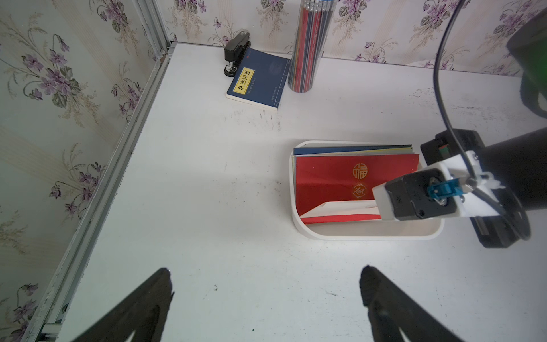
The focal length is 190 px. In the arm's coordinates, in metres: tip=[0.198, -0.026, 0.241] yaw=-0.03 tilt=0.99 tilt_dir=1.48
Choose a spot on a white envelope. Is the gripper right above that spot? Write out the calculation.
White envelope: pixel (349, 207)
Spot straight below the gripper: (257, 282)
Error right in the picture ≈ 0.133 m
Error up in the picture ≈ 0.091 m
Picture right, in the arm's axes = (cos(yaw), sin(yaw)) = (cos(-0.03), sin(-0.03)) = (1.000, -0.030)
Picture up, in the arm's axes = (-sin(yaw), cos(yaw)) = (0.030, 1.000)
Move = error right × picture right + error up × picture up = 0.133 × (1.000, -0.030) + 0.091 × (0.030, 1.000) = (0.136, 0.087) m
Goal = tip + move = (0.198, -0.026) + (0.136, 0.087) = (0.334, 0.061) m
Distance to move = √(0.136² + 0.087²) = 0.161 m
Lined up (within 0.02 m)? 0.161 ≥ 0.02, so no
